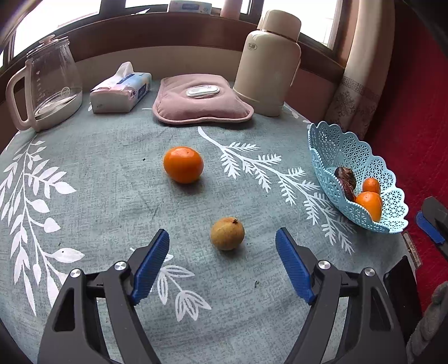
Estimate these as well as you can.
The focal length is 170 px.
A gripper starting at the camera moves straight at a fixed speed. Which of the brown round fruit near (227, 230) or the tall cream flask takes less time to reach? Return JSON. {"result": "the brown round fruit"}
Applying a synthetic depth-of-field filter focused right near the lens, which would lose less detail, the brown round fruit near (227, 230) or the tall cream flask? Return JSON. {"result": "the brown round fruit"}
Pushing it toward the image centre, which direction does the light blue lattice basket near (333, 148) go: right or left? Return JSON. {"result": "left"}
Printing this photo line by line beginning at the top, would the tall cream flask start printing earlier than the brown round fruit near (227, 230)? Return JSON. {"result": "yes"}
